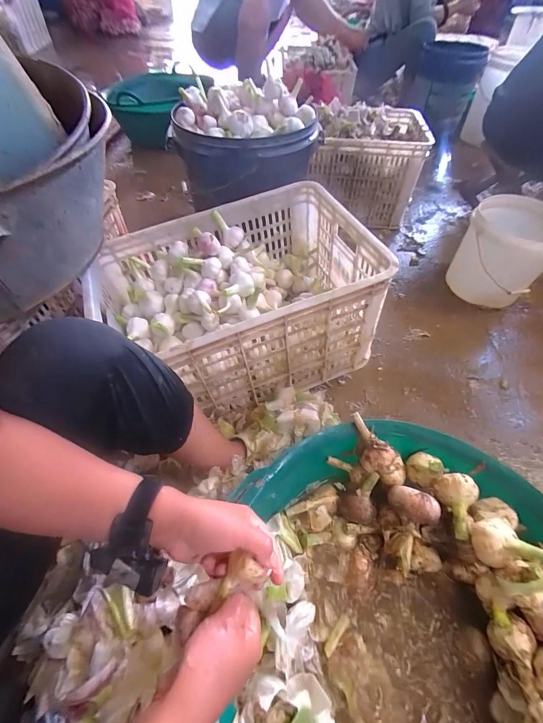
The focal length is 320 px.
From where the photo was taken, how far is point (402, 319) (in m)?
0.939

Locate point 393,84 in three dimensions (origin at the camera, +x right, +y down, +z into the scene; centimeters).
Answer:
(66.4, -151.0, 177.3)

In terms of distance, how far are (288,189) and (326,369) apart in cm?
41.7

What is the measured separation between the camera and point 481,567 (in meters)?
0.494

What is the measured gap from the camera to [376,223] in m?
1.211

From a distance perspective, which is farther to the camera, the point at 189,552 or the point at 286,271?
the point at 286,271

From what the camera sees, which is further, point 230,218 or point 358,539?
point 230,218

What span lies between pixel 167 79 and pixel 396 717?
2085mm

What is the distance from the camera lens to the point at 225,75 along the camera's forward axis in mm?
2108

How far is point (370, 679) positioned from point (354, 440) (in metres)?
0.326

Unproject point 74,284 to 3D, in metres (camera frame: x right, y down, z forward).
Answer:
(-0.452, -0.177, 0.745)

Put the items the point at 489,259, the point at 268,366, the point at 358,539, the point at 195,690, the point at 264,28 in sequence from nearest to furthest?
the point at 195,690 < the point at 358,539 < the point at 268,366 < the point at 489,259 < the point at 264,28

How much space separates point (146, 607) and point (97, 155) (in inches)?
24.54

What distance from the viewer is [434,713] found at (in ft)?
1.443

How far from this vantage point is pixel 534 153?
52.46 inches

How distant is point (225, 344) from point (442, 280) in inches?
33.32

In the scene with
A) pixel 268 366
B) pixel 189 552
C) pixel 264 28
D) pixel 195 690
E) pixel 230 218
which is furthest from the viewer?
pixel 264 28

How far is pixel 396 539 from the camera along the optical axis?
515 mm

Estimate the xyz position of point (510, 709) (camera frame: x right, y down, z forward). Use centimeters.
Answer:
(30.8, 44.9, 41.9)

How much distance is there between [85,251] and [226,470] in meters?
0.483

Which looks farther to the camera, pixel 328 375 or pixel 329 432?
pixel 328 375

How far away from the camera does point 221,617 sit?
0.288m

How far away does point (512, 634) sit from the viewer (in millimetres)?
426
